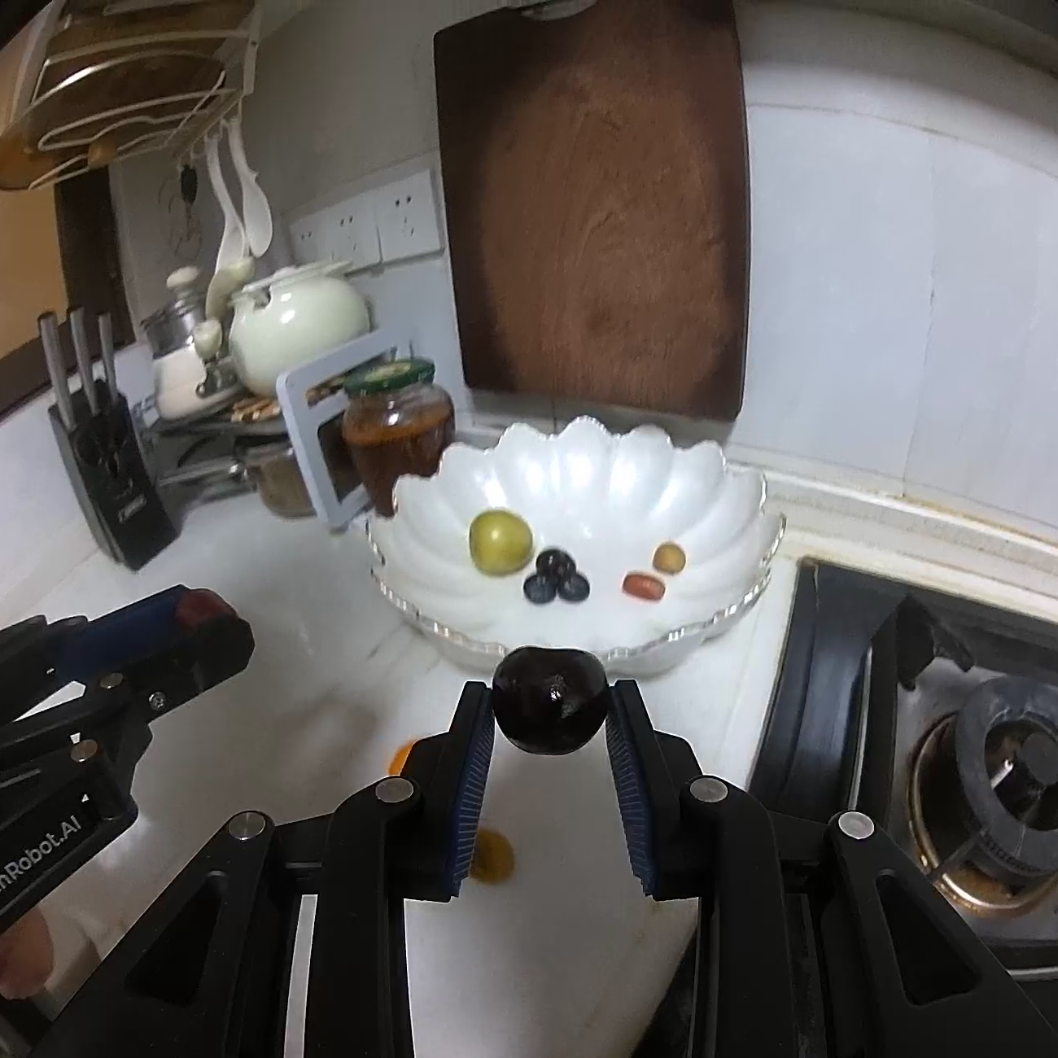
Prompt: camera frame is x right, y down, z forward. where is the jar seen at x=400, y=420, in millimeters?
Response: (-124, -115, 393)

